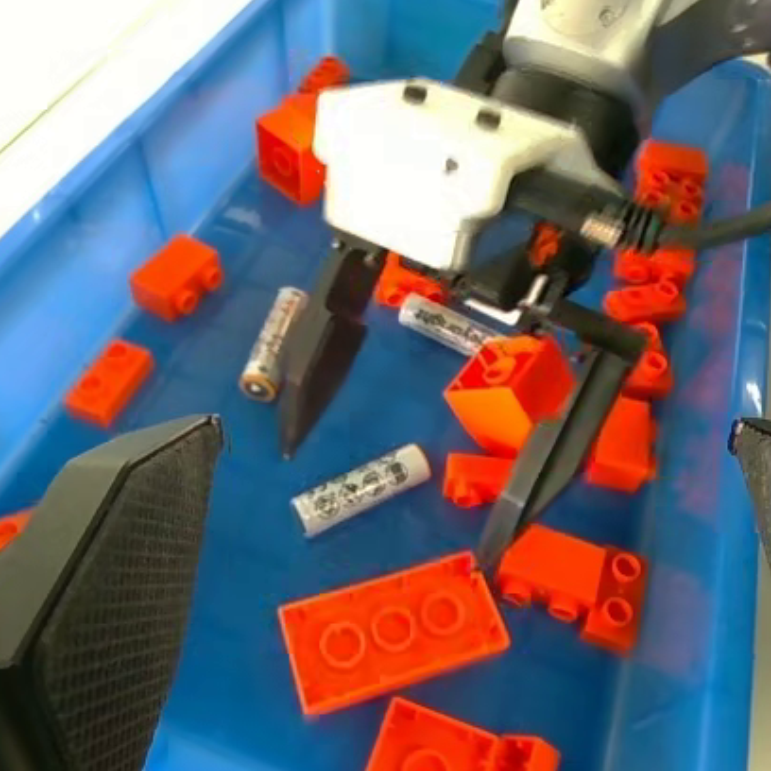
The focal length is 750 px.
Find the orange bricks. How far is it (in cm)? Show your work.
Pixel: (392, 630)
Opposite edges: (290, 664), (494, 602)
Size in the image = √((494 - 290)² + (664 - 602)²) = 213 px
Physical size ≈ 6.0 cm
Distance = focal length × physical size / size in the image = 750 × 6.0 / 213 = 21.1 cm
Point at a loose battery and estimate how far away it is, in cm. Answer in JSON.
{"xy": [359, 488], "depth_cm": 23.9}
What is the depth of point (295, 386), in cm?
23.8
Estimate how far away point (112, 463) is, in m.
0.076
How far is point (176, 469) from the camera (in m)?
0.084
